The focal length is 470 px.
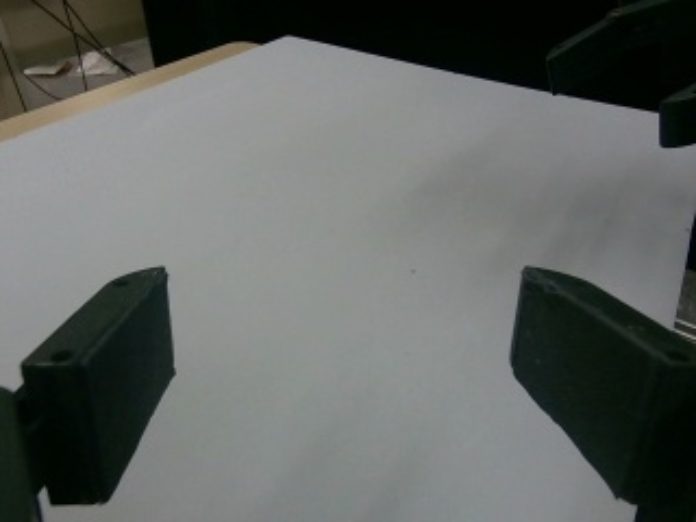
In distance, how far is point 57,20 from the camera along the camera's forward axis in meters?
1.369

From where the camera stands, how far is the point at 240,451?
0.198m

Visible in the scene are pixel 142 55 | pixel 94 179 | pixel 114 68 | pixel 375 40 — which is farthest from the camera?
pixel 114 68

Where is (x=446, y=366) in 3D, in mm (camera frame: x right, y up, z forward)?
(49, -53, 243)

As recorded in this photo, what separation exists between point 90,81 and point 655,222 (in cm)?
224.0

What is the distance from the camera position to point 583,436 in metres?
0.083

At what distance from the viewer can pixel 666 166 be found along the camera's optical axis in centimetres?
42.9

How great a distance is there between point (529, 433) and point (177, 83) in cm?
47.5

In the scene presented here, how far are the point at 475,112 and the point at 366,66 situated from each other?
0.161 m

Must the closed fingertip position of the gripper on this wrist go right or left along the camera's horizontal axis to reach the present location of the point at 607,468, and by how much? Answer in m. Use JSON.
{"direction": "right", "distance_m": 0.042}

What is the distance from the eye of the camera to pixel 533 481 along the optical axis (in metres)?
0.202

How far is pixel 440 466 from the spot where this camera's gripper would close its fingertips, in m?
0.125

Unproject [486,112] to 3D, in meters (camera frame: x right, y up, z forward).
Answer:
(0.137, 0.149, 0.486)

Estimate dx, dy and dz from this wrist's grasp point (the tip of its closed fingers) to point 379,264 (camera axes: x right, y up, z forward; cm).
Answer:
(2.0, 0.5, 18.5)

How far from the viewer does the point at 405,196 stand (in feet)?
1.174

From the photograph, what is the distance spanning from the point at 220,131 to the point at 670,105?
0.334 m

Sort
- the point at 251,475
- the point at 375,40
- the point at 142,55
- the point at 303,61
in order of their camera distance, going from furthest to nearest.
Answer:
the point at 142,55 → the point at 375,40 → the point at 303,61 → the point at 251,475

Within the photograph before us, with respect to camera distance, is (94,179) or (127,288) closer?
(127,288)

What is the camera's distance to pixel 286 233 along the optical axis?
314mm

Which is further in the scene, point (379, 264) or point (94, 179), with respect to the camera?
point (94, 179)

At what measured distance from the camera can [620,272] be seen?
0.310 meters

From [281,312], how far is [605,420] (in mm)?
198

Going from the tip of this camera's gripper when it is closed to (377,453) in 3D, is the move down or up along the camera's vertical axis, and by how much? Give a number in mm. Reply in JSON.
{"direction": "down", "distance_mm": 75}

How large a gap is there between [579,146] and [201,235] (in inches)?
13.47

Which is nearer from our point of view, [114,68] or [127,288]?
[127,288]

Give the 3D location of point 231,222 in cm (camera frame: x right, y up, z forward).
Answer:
(-8.0, 2.6, 31.9)

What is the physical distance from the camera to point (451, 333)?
0.854ft
